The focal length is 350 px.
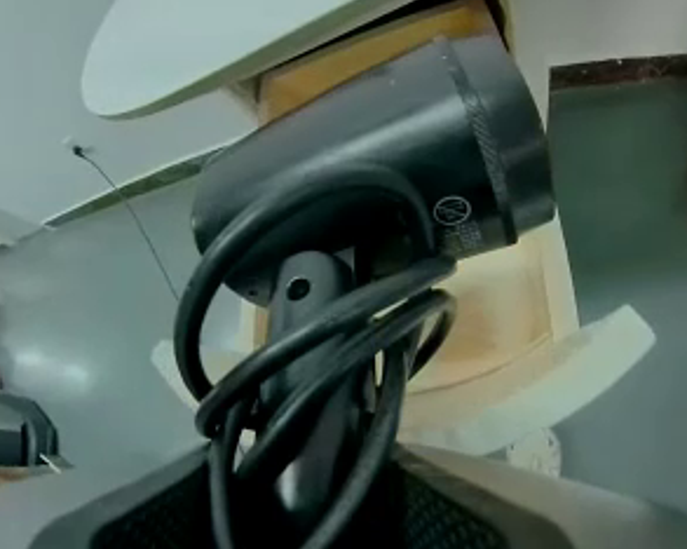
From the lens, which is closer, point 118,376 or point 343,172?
point 343,172

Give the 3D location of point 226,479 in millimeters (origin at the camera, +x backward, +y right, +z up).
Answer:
(-87, -31, -57)

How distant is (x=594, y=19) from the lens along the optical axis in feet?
2.053

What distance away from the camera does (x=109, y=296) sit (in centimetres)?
170.3

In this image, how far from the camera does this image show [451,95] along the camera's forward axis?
0.095 metres

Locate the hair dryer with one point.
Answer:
(366,165)

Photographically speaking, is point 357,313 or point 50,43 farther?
point 50,43

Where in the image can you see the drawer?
(512, 315)

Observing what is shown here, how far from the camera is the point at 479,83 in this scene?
0.093m

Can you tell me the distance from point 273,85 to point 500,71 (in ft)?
1.013

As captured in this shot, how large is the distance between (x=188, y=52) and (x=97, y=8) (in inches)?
33.61

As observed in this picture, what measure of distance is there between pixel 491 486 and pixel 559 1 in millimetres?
936

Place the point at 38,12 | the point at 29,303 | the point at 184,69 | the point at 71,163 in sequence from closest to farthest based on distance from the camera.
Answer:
1. the point at 184,69
2. the point at 38,12
3. the point at 71,163
4. the point at 29,303

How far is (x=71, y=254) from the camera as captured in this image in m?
1.961

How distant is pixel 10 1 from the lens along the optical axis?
525mm

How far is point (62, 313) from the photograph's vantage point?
74.44 inches

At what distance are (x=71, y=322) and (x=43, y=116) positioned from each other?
1362 mm

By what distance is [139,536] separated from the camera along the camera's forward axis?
0.194 feet

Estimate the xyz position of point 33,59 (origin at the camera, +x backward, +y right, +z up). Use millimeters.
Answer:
(-729, -920, 652)
